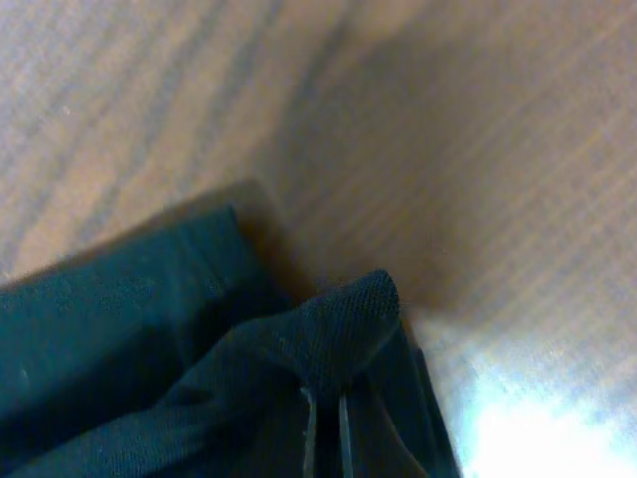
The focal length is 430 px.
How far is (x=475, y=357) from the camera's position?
12.8 centimetres

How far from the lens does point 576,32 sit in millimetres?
120

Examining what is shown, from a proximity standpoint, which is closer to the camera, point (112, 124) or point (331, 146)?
point (331, 146)

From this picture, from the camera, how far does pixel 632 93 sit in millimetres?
117

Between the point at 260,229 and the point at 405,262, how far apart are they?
4.9 centimetres

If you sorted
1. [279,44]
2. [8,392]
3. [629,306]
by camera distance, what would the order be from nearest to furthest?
[629,306], [279,44], [8,392]

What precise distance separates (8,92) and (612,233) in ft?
0.721

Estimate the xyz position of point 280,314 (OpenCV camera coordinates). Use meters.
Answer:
(-0.012, 0.024, 0.140)

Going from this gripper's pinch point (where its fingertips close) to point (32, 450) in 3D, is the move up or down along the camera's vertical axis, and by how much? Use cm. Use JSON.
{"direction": "down", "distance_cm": 4.8}

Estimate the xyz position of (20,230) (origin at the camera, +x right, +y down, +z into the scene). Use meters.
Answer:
(-0.117, -0.003, 0.171)

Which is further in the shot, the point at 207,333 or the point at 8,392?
the point at 8,392

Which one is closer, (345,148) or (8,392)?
(345,148)

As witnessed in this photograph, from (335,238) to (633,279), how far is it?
86mm

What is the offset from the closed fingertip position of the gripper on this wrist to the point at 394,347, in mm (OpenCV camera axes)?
(21, -1, 37)

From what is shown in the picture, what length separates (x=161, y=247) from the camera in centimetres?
15.4

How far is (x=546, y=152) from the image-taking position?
0.123 meters

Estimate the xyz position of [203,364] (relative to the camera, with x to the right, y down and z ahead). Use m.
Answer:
(-0.039, 0.042, 0.146)

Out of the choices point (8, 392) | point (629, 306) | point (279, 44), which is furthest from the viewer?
point (8, 392)

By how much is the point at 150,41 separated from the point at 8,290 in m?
0.112

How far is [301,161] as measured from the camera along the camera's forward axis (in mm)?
141

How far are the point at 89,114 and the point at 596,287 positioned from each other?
0.592 ft

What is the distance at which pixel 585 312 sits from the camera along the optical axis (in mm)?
120

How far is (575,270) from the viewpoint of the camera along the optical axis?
0.397 ft

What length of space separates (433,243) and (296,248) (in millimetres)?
44

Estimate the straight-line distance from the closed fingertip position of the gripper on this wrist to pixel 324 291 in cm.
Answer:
4.8

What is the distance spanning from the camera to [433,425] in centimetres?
13.1

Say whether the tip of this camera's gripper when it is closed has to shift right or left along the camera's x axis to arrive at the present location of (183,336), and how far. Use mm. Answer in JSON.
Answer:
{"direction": "left", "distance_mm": 49}
